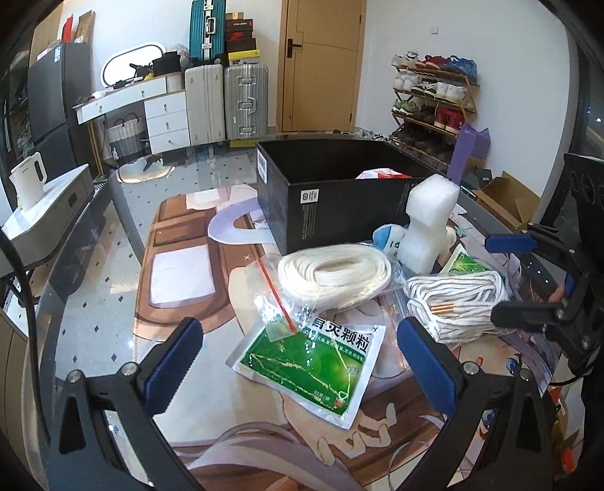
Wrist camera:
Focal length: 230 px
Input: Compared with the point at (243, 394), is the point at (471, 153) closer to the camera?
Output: nope
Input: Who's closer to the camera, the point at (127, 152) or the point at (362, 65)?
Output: the point at (127, 152)
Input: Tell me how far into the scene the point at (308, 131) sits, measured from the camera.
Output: 228.5 cm
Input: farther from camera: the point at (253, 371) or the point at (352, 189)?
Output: the point at (352, 189)
